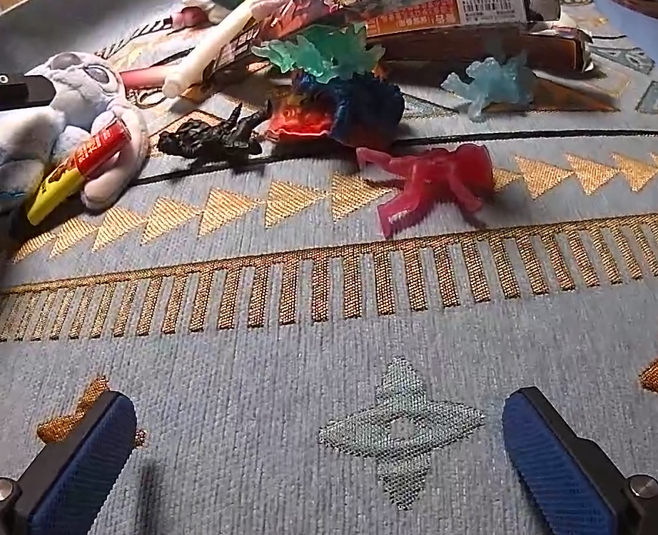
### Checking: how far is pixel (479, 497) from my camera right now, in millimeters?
99 mm.

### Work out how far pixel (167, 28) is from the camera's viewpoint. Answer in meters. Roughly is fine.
0.30 m.

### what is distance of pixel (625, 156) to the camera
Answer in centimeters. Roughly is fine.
17 cm.

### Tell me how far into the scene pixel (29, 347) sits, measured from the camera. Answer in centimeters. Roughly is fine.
14 cm.

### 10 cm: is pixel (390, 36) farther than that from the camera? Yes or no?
Yes.

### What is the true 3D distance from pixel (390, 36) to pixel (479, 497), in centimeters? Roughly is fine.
21 cm.

